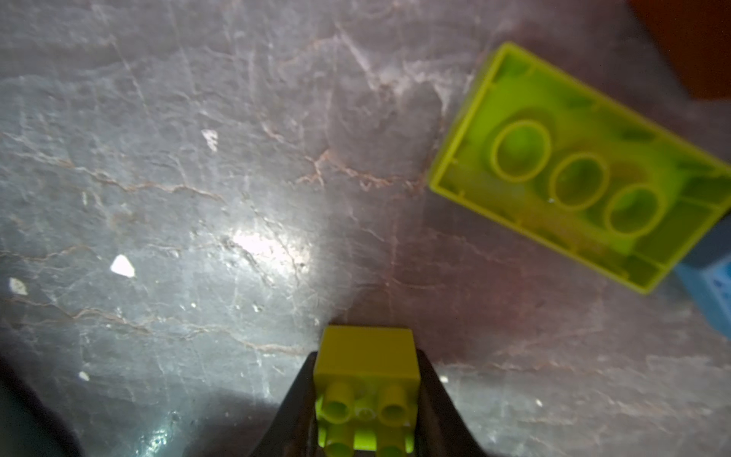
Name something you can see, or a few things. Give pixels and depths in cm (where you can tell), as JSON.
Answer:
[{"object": "small lime brick", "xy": [367, 356], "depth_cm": 8.2}, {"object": "desk", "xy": [198, 197], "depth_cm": 8.2}, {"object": "blue brick", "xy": [708, 288]}, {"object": "long lime brick", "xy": [573, 178], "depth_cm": 6.6}]

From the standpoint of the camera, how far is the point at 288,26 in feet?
0.216

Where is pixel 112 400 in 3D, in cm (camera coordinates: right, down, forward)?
(-11.3, 7.7, 11.6)

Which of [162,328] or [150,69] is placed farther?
[162,328]

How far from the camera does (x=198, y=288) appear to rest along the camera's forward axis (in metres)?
0.094

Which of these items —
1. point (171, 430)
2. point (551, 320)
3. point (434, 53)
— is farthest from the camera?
point (171, 430)

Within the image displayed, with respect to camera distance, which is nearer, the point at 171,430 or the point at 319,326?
the point at 319,326

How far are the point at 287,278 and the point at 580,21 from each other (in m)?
0.105

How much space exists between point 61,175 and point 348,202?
94mm

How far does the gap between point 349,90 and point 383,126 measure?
0.51 inches

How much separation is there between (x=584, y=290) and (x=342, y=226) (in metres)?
0.081

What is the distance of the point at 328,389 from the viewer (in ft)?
0.252

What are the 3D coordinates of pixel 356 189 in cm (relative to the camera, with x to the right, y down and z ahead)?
(-0.1, -0.9, 7.8)

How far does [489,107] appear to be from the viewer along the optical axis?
6.1cm

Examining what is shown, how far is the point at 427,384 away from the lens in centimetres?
7.4

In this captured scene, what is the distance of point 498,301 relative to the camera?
0.087 meters

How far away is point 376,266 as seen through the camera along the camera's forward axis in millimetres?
86

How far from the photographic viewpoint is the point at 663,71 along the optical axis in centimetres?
6.4
